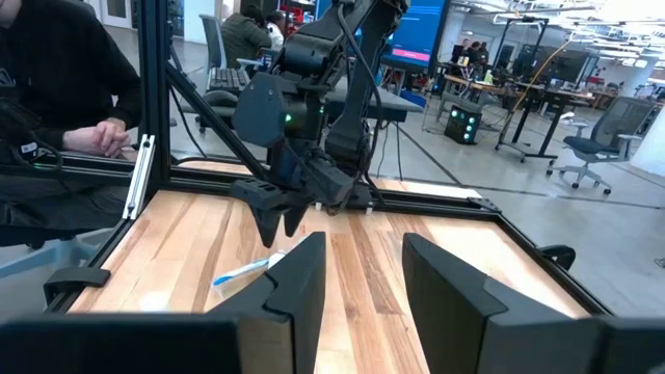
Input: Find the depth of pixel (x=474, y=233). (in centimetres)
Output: 72.2 centimetres
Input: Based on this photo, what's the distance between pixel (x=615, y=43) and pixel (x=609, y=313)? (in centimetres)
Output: 570.4 centimetres
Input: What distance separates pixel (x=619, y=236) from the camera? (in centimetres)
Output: 301.6 centimetres
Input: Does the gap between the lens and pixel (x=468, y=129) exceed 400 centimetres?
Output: yes
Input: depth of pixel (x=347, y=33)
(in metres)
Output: 0.419 metres
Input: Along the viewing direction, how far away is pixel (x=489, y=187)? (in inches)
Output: 139.5 inches
